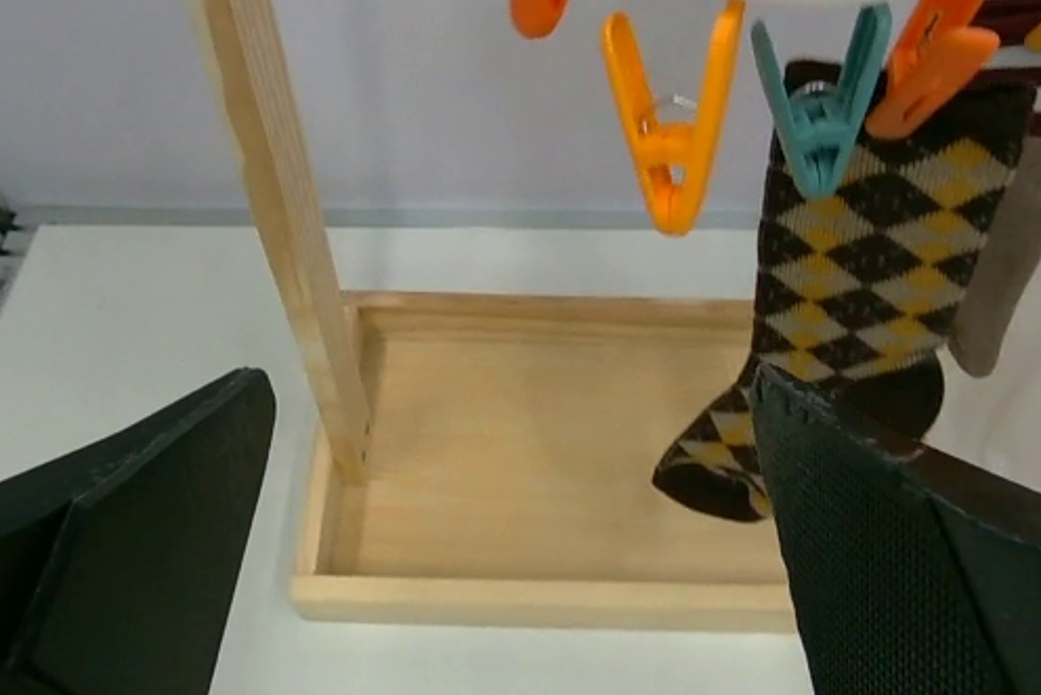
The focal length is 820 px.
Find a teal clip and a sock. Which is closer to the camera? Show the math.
Teal clip: at (819, 122), depth ≈ 24.0 cm
Sock: at (867, 265), depth ≈ 30.2 cm
Comparison: 24.0 < 30.2
Closer to the camera: teal clip
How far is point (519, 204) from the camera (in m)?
0.774
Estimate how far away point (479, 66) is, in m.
0.650
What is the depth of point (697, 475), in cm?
43.5
